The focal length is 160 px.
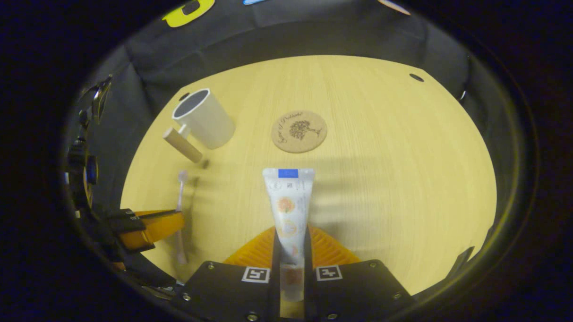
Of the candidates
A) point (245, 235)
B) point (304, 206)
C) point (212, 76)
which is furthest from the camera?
point (212, 76)

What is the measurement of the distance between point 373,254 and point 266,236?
0.473 ft

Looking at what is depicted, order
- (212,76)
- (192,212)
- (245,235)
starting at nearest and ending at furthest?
(245,235), (192,212), (212,76)

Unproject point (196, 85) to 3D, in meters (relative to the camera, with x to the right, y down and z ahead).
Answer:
(-0.385, -0.369, 0.488)

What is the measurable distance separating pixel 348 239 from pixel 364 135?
0.594 ft

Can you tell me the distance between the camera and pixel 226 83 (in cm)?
42.4

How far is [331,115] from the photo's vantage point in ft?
0.840

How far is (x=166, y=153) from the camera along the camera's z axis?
30.6 centimetres

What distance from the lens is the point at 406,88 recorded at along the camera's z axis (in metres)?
0.260

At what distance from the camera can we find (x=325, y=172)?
20.6 cm

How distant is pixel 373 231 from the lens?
0.497 ft

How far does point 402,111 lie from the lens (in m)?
0.229

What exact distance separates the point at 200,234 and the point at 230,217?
2.81 inches

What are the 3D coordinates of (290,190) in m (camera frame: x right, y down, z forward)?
(0.003, 0.026, 0.112)

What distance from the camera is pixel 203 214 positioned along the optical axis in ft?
0.680

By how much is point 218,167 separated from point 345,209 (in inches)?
8.47

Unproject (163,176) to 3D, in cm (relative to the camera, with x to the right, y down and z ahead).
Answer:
(-29.1, 3.8, 27.0)

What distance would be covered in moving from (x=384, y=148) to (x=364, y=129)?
2.01 inches

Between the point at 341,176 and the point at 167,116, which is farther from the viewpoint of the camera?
the point at 167,116

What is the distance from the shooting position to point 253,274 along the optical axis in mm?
58

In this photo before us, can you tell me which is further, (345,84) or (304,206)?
(345,84)

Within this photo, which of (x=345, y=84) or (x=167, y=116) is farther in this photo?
(x=167, y=116)

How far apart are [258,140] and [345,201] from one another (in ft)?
0.582
